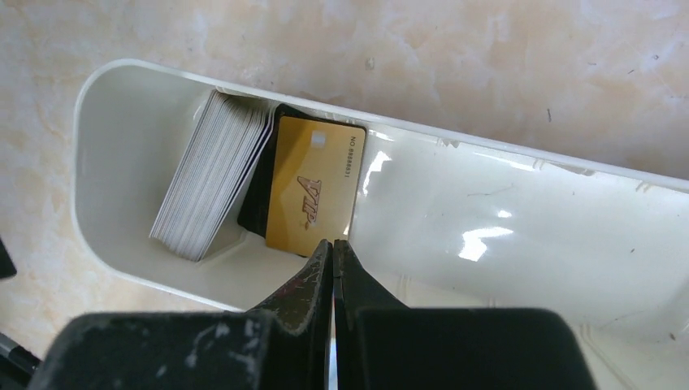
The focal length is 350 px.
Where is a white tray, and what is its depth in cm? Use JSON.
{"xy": [498, 223], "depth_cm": 20.7}
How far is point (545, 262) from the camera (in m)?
0.21
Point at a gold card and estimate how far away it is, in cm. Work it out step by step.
Location: (319, 149)
Opposite edges: (303, 255), (323, 122)
Size in pixels = sqrt((323 - 303)^2 + (255 - 122)^2) = 134 px
Actual size: about 8.6 cm
Distance = focal length * actual size / size in pixels = 350 * 8.6 / 134 = 22.5 cm
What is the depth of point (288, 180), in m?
0.22
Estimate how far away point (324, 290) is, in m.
0.09
